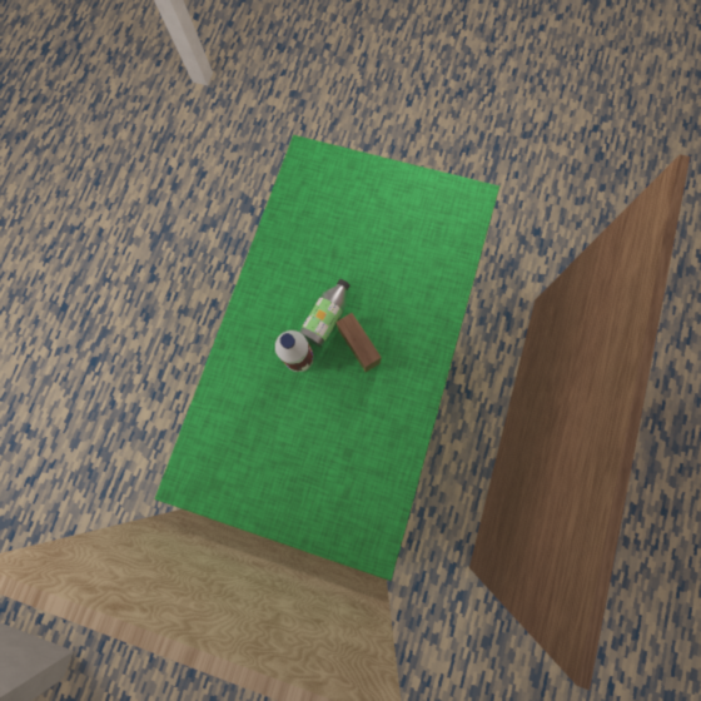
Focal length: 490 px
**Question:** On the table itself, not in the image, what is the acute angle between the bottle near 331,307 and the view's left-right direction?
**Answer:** 60 degrees

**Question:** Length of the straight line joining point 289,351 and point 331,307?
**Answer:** 0.164 m

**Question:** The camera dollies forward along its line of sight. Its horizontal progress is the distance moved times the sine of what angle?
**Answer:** 13 degrees

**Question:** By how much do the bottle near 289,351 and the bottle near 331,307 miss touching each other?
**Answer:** 0.010 m

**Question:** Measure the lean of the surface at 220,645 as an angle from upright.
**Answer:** 0 degrees

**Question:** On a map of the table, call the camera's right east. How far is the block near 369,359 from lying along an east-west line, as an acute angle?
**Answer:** 58 degrees

